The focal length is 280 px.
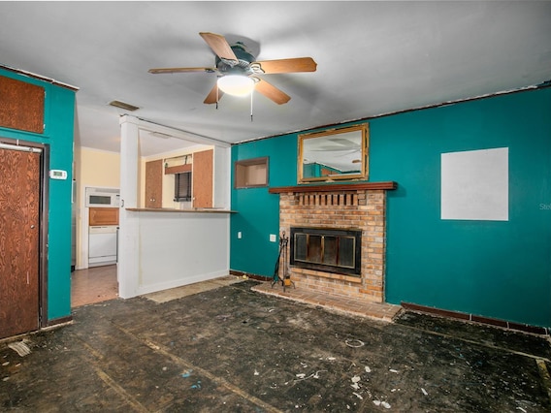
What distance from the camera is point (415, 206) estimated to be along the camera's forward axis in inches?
153

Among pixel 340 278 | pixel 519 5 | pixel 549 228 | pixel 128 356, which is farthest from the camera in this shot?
pixel 340 278

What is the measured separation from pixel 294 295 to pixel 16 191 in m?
3.59

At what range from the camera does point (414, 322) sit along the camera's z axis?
135 inches

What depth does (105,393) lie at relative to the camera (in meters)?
1.95

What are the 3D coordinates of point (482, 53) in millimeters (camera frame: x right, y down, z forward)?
(1775, -1314, 2521)

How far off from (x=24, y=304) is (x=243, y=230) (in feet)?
11.4

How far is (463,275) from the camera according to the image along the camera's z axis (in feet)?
11.6

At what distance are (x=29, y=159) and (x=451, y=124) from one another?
4.85 m

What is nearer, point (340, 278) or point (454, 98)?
point (454, 98)

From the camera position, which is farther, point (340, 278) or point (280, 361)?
point (340, 278)

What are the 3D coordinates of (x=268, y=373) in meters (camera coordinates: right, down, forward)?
(-0.06, 1.34, 2.27)

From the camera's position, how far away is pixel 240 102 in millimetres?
3619

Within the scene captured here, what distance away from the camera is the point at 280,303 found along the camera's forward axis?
13.1ft

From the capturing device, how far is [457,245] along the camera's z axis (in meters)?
3.59

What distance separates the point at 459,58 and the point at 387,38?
81 centimetres

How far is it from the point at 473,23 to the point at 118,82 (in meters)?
3.28

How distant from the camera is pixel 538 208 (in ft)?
10.4

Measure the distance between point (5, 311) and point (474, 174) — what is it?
5.29 meters

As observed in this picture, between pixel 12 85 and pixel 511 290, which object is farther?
pixel 511 290

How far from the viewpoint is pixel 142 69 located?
276 cm

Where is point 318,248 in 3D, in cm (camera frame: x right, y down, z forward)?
(68, 68, 458)

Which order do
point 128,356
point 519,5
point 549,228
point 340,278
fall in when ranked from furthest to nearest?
point 340,278
point 549,228
point 128,356
point 519,5
